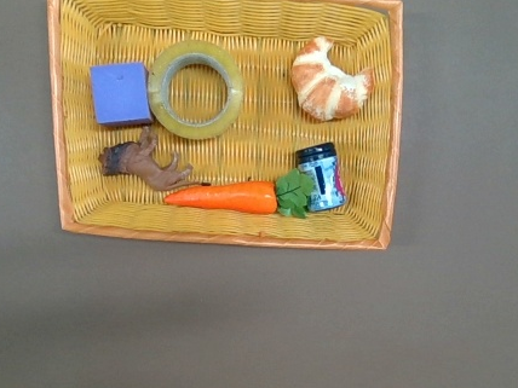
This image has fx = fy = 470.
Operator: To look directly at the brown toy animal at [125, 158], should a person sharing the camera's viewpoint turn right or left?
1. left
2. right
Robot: 1
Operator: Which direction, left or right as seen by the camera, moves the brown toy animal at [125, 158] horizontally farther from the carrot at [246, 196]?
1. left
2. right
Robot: 1
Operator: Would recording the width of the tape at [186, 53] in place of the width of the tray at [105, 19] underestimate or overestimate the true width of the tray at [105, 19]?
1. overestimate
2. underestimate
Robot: 2
